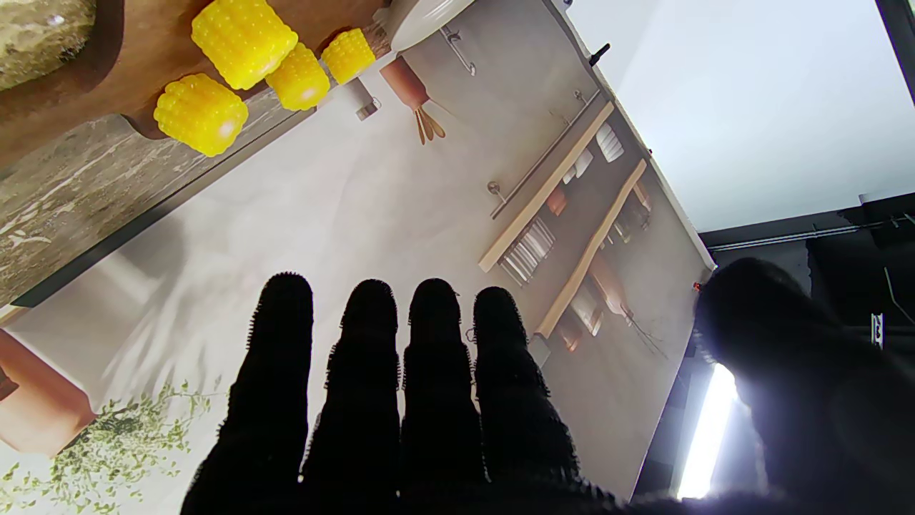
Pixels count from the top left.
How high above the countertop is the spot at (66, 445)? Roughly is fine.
0.15 m

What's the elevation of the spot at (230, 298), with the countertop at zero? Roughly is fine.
0.14 m

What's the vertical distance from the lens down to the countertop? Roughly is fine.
0.12 m

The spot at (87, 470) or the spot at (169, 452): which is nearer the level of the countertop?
the spot at (87, 470)

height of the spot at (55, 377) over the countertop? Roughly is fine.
0.08 m

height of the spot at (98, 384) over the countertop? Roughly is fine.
0.12 m

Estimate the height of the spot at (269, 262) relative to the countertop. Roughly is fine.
0.14 m

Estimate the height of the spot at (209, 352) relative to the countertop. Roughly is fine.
0.18 m

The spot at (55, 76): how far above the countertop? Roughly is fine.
0.00 m

